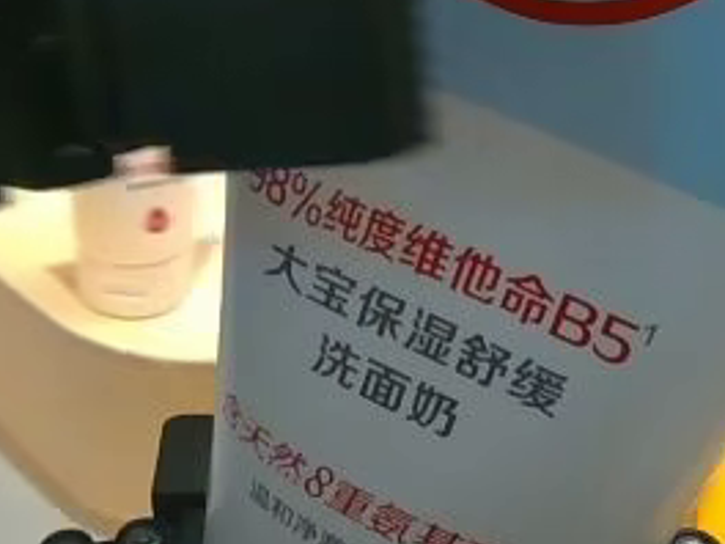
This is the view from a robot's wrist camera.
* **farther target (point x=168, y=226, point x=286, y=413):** point x=168, y=226
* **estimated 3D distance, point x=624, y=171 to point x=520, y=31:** 0.6 inches
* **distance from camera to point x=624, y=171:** 3.5 inches
